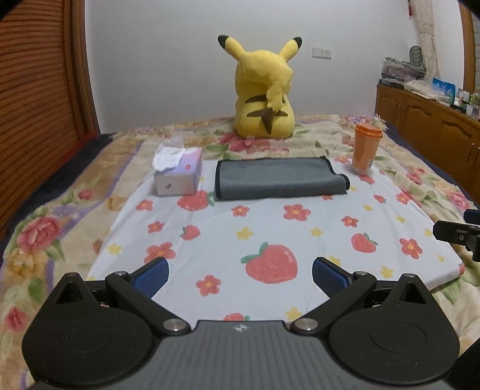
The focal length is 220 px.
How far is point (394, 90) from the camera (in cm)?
133.4
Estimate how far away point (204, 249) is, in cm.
34.4
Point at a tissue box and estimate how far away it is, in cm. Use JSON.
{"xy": [178, 175], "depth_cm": 45.2}
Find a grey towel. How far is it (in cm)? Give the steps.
Position in the image: (277, 179)
Endpoints: (214, 181), (345, 174)
Span in the image = sqrt((345 - 214)^2 + (181 - 174)^2) = 131 px
True span: about 30.1 cm
Distance from the camera = focal length * true span / span in the image = 220 * 30.1 / 131 = 50.5 cm
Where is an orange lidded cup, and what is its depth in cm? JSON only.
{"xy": [366, 148], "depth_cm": 50.4}
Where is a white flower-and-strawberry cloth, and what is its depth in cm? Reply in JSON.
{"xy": [270, 237], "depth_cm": 36.6}
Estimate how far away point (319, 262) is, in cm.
12.8
